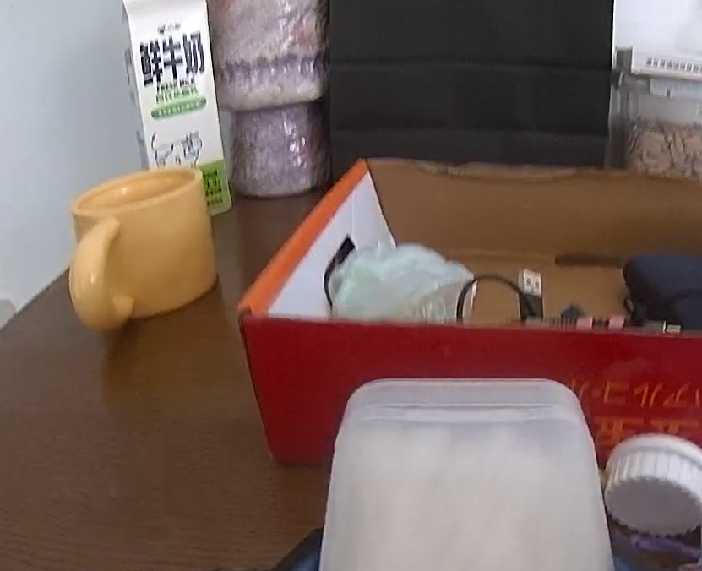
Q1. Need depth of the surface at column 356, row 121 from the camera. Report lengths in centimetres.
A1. 58.3 centimetres

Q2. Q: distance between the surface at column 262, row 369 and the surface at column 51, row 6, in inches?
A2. 27.5 inches

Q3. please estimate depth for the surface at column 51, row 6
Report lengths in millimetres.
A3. 687 millimetres

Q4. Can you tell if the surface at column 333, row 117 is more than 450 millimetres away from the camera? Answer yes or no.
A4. yes

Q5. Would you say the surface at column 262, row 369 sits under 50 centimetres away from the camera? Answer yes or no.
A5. yes

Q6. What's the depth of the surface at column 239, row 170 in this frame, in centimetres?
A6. 63.4 centimetres

